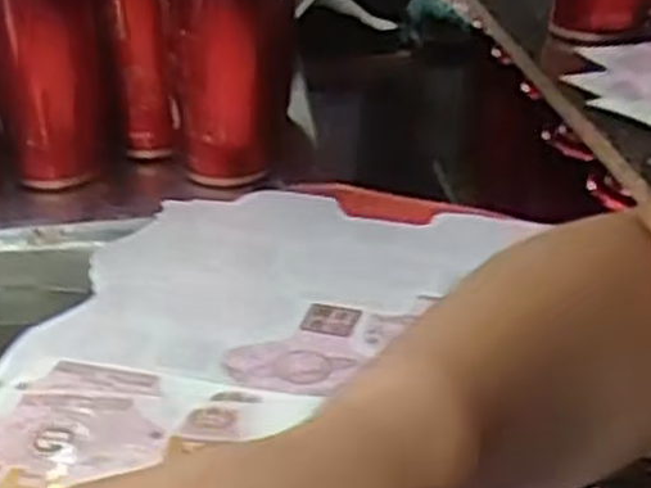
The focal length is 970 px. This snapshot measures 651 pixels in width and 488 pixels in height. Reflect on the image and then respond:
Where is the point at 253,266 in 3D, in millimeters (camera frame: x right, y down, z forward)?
(-46, 15, 606)

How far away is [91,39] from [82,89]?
0.125 ft

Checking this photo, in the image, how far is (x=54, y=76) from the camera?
69.9 cm

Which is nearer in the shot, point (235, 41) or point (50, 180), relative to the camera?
point (235, 41)

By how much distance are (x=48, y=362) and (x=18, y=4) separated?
267mm

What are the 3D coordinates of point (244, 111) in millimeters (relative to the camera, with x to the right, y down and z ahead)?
(-60, -93, 705)

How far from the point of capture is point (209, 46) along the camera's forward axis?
2.155 ft

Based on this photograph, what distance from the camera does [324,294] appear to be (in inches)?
22.69

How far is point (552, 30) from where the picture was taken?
83.1 cm

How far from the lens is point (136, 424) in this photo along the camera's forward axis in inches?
18.27

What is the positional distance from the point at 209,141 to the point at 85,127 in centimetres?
9.7

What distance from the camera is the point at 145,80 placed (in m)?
0.723

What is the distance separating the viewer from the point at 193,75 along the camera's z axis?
2.231 feet

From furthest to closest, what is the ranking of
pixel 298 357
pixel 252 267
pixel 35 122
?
pixel 35 122 > pixel 252 267 > pixel 298 357

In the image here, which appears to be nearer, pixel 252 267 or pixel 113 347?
pixel 113 347

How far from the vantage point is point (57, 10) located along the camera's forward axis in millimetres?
677

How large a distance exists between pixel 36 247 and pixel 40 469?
0.253 m

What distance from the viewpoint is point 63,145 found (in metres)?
0.728

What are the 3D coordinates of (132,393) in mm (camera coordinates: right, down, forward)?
(-100, 77, 487)

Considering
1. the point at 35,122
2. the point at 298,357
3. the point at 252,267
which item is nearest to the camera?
the point at 298,357

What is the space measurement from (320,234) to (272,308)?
0.085m

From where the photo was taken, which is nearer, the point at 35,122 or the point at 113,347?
the point at 113,347

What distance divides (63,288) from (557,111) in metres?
0.399
